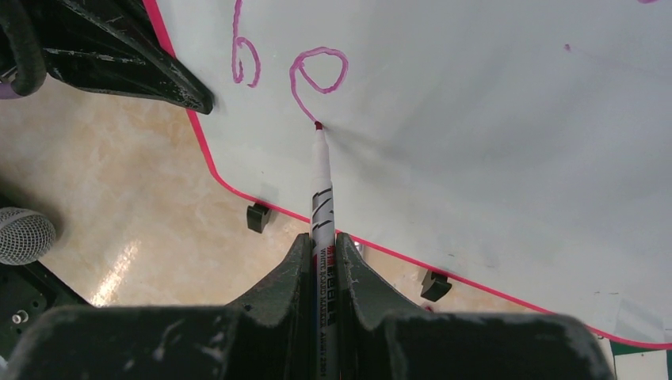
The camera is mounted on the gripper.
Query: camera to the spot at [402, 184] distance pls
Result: About 19.1 cm from the camera.
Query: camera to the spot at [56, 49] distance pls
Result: About 16.4 cm from the camera.
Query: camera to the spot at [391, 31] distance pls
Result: About 11.7 cm from the camera.
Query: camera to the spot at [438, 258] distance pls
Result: About 25.1 cm from the camera.
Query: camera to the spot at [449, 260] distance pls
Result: About 24.6 cm from the camera.
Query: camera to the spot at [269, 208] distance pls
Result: About 28.2 cm from the camera.
